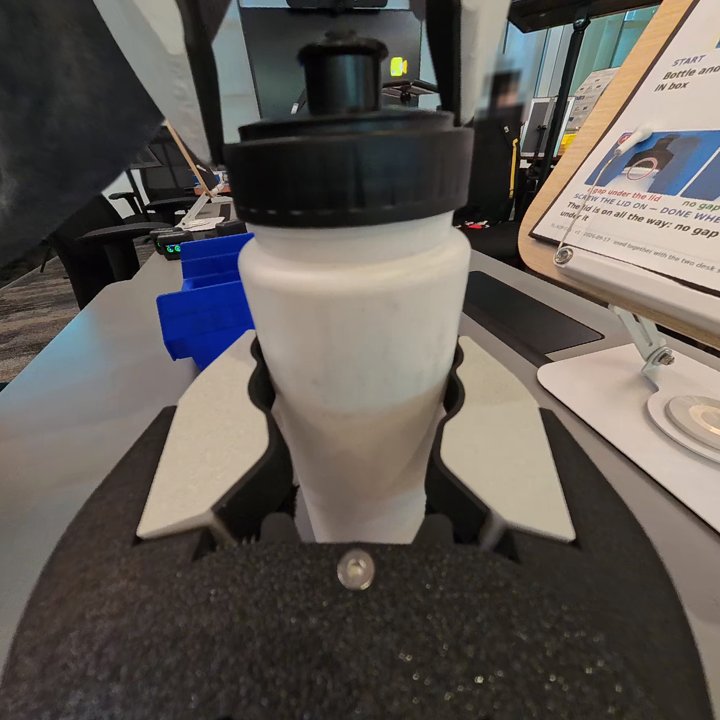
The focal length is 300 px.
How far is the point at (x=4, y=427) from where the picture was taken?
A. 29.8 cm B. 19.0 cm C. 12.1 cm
A
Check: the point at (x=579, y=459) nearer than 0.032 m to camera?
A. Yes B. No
B
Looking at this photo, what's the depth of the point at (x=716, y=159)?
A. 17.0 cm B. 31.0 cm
A
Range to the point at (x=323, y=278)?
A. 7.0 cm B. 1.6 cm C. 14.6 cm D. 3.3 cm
A
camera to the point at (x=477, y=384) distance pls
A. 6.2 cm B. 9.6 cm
B
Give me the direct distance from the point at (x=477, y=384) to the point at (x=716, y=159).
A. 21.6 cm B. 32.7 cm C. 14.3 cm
A
